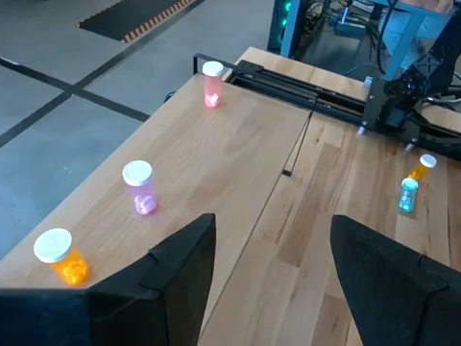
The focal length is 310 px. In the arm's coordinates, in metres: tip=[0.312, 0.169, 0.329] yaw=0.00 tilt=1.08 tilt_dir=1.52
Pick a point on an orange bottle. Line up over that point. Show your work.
Orange bottle: at (55, 251)
Going straight down, the gripper lands: below the picture
Gap right in the picture ~ -0.148 m
Gap up in the picture ~ 0.054 m
Picture right, in the arm's axes = (cos(yaw), sin(yaw)) = (cos(0.00), sin(0.00)) = (1.000, 0.000)
Picture up, in the arm's axes = (-sin(yaw), cos(yaw)) = (0.000, 1.000)
Move = gap right * picture right + gap up * picture up = -0.148 * (1.000, 0.000) + 0.054 * (0.000, 1.000) = (-0.148, 0.054) m
New position = tip + move = (0.312, 0.169) + (-0.148, 0.054) = (0.164, 0.223) m
Length of the move = sqrt((-0.148)**2 + 0.054**2) = 0.158 m
Lined up already (within 0.02 m)? 0.158 >= 0.02, so no
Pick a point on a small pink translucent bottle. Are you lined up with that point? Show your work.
Small pink translucent bottle: at (138, 169)
Going straight down, the gripper lands: below the picture
Gap right in the picture ~ -0.105 m
Gap up in the picture ~ 0.140 m
Picture right, in the arm's axes = (cos(yaw), sin(yaw)) = (cos(0.00), sin(0.00)) = (1.000, 0.000)
Picture up, in the arm's axes = (-sin(yaw), cos(yaw)) = (0.000, 1.000)
Move = gap right * picture right + gap up * picture up = -0.105 * (1.000, 0.000) + 0.140 * (0.000, 1.000) = (-0.105, 0.140) m
New position = tip + move = (0.312, 0.169) + (-0.105, 0.140) = (0.207, 0.309) m
Length of the move = sqrt((-0.105)**2 + 0.140**2) = 0.175 m
Lined up (within 0.02 m)? 0.175 >= 0.02, so no
